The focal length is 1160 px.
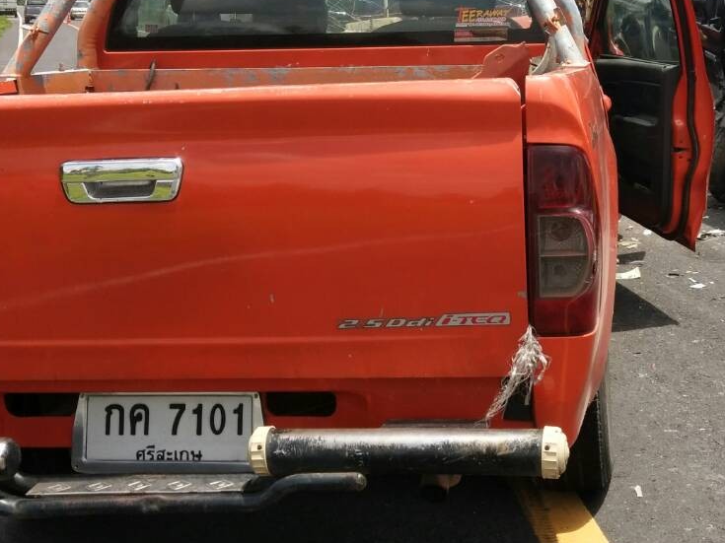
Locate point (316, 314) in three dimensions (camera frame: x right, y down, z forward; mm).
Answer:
(-102, 96, 2607)

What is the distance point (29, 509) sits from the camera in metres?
2.63

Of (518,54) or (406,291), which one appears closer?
(406,291)

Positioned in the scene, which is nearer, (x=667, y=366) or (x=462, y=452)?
(x=462, y=452)

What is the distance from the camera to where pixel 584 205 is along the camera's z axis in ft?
8.29

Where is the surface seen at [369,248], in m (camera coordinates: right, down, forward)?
(0.02, -0.05, 2.54)

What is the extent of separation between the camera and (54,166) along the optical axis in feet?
8.52

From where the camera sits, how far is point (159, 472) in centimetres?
277

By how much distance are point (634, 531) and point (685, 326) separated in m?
2.16

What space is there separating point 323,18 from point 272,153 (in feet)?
6.47

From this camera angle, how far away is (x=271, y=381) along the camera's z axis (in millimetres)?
2699

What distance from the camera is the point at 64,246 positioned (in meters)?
2.63

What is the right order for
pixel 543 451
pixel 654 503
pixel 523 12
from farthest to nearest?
pixel 523 12 → pixel 654 503 → pixel 543 451

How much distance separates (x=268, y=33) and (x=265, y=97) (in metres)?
1.94

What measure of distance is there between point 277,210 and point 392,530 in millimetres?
1417

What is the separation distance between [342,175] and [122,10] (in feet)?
7.57

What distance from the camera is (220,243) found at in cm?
258

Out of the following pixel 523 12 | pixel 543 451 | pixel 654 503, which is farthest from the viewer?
pixel 523 12

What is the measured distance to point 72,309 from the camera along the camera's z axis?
2678 millimetres

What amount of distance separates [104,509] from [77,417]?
12.1 inches

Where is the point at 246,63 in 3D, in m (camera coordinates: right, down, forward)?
(-0.44, -0.79, 4.41)

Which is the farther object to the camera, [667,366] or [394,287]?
[667,366]

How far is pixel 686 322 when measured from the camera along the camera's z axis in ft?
18.0
